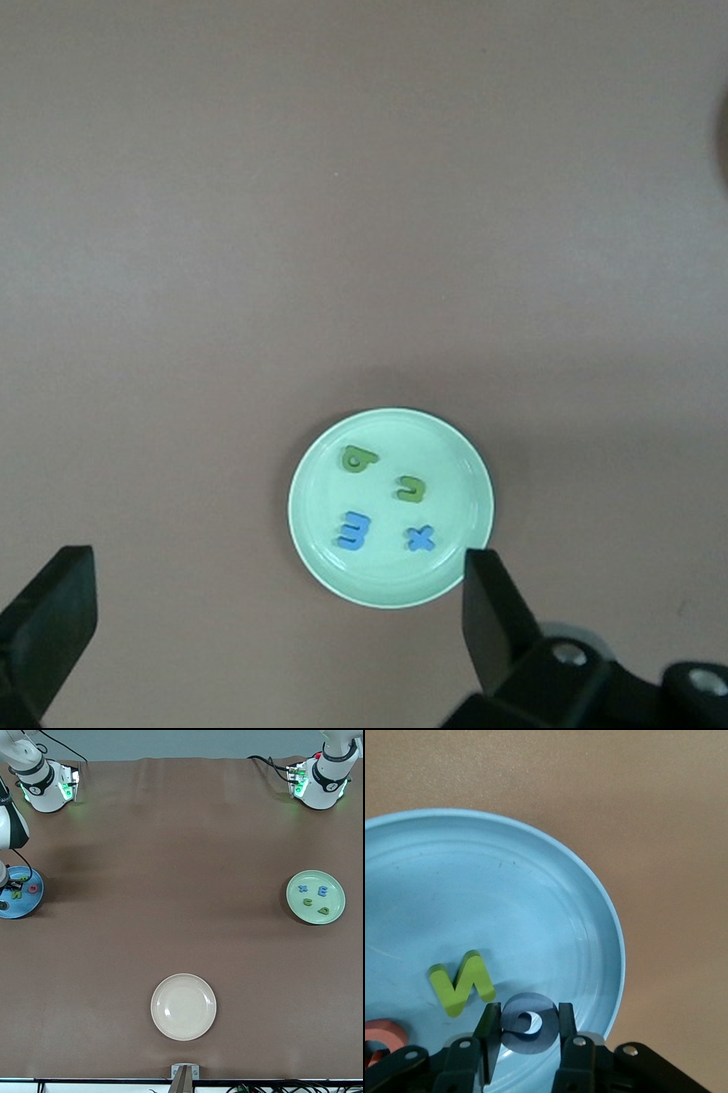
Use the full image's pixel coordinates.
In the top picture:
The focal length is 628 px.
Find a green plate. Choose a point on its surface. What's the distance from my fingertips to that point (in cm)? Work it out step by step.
Where the fingertips would meet: at (278, 583), depth: about 16.4 cm
Green plate: at (462, 501), depth: about 62.8 cm
Forward = object depth - fingertip depth = 62.8 - 16.4 = 46.4 cm
Right of the fingertips: about 15.5 cm
Down from the fingertips: about 9.2 cm
Distance = sqrt(forward^2 + right^2 + down^2) = sqrt(46.4^2 + 15.5^2 + 9.2^2) = 49.8 cm
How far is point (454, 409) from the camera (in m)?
0.630
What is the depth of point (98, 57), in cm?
60.4
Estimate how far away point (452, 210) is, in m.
0.619
